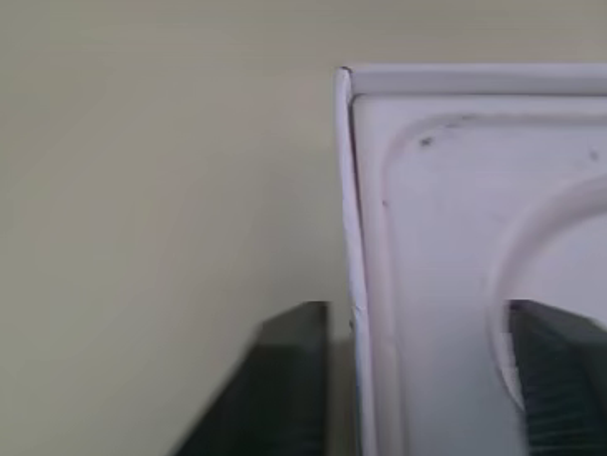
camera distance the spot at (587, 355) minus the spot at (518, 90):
-4.6 centimetres.
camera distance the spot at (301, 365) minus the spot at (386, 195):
-3.5 centimetres.
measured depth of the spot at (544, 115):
11.6 centimetres.
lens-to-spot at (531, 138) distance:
11.6 centimetres.
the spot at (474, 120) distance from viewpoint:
11.5 centimetres.
